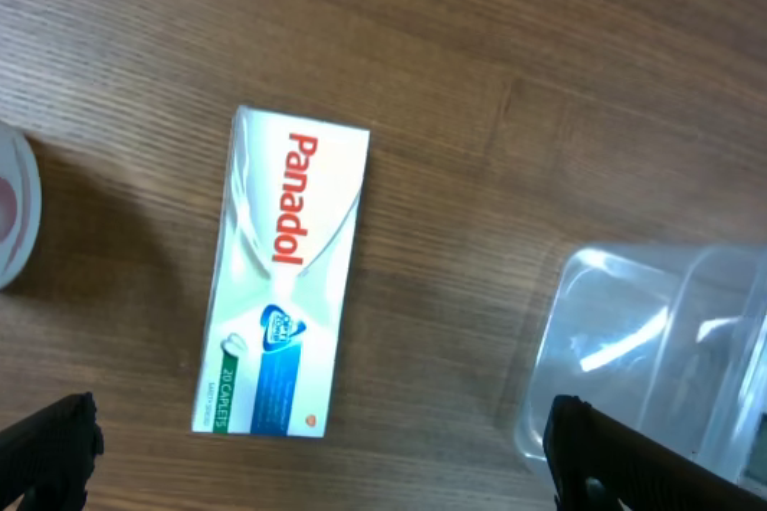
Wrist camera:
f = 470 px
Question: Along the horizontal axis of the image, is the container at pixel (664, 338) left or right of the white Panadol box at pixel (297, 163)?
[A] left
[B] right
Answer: B

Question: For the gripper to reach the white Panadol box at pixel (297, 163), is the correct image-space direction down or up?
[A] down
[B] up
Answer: B

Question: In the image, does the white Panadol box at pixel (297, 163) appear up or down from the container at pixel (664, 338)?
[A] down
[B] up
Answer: B

